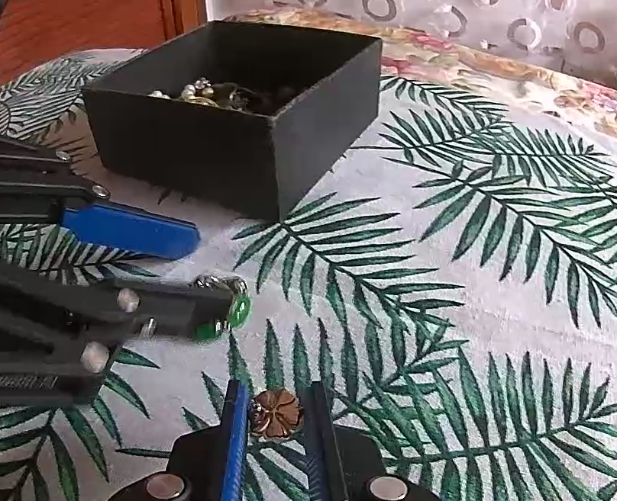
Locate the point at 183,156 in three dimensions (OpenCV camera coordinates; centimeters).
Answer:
(-6.0, -4.6, 22.1)

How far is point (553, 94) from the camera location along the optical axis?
41.58 inches

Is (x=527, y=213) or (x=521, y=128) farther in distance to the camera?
(x=521, y=128)

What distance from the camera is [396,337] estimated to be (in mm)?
173

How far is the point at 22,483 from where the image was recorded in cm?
12.4

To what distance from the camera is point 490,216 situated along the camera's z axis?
0.742 feet

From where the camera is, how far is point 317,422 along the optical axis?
100mm

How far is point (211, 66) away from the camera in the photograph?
0.31m

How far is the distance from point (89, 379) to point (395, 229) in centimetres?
15.3

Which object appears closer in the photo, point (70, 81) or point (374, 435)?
point (374, 435)

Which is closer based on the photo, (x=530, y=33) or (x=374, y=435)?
(x=374, y=435)

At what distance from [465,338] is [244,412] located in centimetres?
10.1

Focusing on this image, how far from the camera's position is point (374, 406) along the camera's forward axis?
15.1 cm

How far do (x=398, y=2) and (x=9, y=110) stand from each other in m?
1.92

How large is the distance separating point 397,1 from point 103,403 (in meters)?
2.13

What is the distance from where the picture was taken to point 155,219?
184 millimetres

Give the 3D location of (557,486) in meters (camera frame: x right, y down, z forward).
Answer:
(0.083, 0.075, 0.125)
